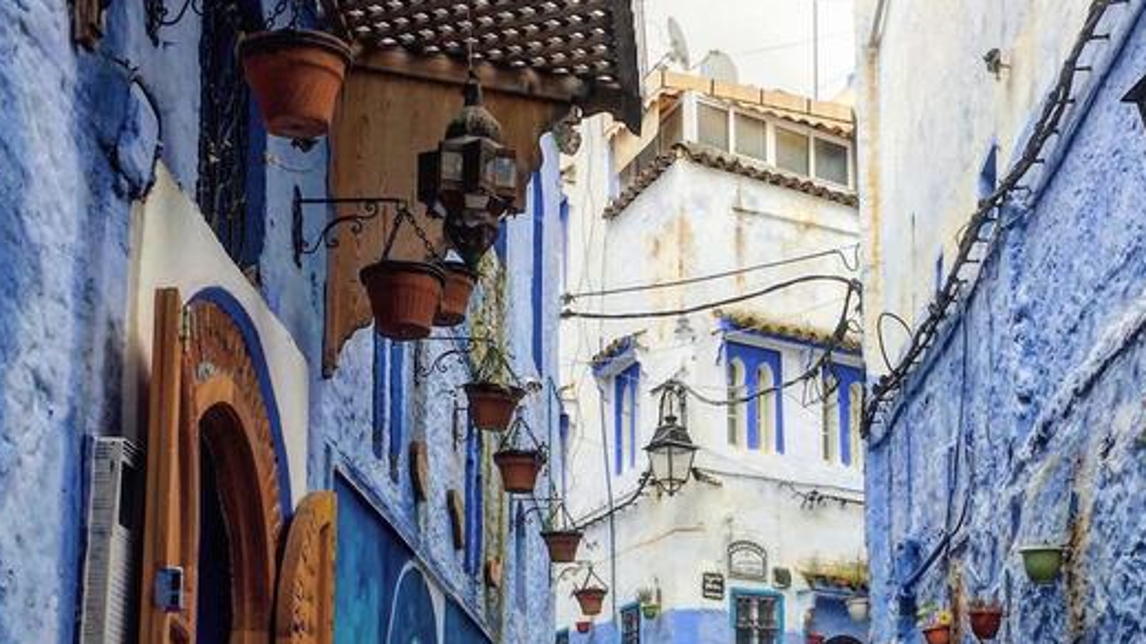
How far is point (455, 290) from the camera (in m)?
7.066
